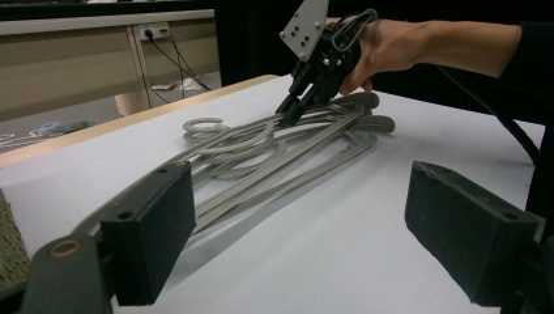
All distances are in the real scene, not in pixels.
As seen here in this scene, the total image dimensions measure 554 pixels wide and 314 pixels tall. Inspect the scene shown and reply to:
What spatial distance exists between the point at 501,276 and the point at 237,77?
1.678 m

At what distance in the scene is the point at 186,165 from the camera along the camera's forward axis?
0.093 metres

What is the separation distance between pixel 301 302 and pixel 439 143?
12.91 inches

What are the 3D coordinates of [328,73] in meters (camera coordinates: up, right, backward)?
(0.101, 0.063, -0.344)

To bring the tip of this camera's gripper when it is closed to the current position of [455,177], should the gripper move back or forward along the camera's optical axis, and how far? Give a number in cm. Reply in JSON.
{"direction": "back", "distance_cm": 3.0}

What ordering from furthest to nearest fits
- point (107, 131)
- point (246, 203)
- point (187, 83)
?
point (187, 83) → point (107, 131) → point (246, 203)

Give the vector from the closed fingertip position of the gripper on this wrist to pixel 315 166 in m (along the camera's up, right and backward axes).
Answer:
(-0.005, 0.040, -0.249)

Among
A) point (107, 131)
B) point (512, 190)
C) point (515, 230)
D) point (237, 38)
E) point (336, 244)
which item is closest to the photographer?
point (515, 230)

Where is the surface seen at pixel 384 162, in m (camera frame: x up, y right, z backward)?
(-0.007, 0.141, -0.371)

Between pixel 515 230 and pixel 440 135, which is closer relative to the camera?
pixel 515 230

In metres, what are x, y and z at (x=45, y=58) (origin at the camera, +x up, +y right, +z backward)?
(0.473, -1.106, -1.341)

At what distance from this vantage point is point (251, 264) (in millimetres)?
237

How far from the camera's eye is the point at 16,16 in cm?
121.3

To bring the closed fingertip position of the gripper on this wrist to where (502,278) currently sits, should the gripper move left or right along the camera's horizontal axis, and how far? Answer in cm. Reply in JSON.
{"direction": "right", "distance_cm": 4.4}

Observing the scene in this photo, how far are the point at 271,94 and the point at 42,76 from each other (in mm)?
1390

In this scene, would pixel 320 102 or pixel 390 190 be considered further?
pixel 320 102

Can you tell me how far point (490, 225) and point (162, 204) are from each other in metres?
0.081

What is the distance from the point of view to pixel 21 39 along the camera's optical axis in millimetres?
1261

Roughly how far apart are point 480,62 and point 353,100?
0.158 metres

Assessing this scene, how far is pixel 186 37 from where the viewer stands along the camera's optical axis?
5.737 ft

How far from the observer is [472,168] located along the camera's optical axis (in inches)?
14.20

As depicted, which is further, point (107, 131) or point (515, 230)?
point (107, 131)

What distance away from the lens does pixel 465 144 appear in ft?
1.350

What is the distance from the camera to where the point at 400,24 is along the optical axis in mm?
346

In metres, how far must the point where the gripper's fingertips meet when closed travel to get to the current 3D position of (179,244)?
0.052

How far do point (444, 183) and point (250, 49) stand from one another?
1.606m

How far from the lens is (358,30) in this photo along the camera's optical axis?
0.334m
